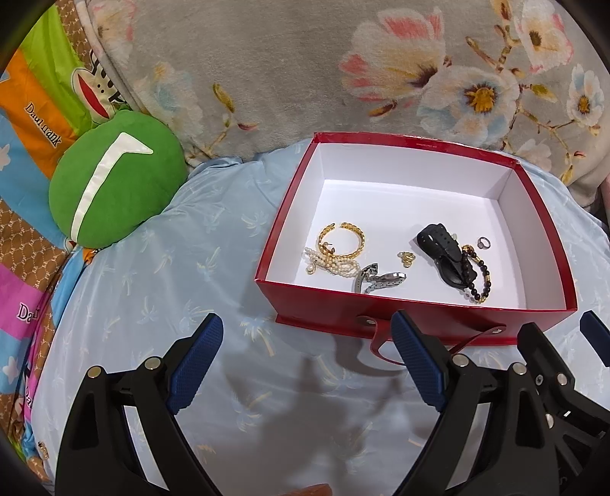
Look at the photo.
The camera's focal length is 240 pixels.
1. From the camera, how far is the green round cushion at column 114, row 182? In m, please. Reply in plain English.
Estimated at 0.358 m.
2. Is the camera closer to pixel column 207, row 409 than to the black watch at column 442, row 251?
yes
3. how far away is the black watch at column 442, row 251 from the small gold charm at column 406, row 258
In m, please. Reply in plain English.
About 0.047 m apart.
